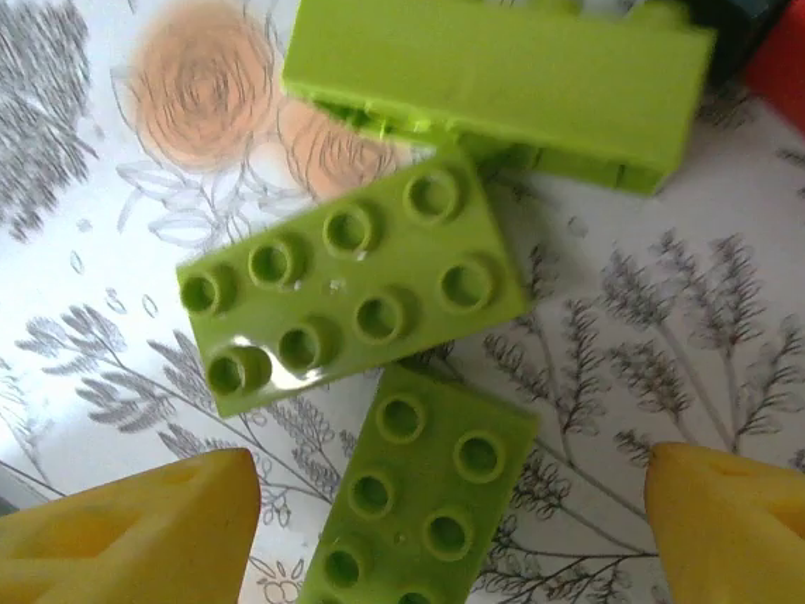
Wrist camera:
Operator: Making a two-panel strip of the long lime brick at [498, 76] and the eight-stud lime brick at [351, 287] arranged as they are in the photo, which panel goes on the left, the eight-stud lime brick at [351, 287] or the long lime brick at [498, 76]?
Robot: the eight-stud lime brick
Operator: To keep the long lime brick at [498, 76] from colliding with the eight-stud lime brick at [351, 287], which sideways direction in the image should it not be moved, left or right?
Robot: left
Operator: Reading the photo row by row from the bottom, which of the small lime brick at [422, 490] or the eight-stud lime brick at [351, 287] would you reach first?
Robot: the small lime brick
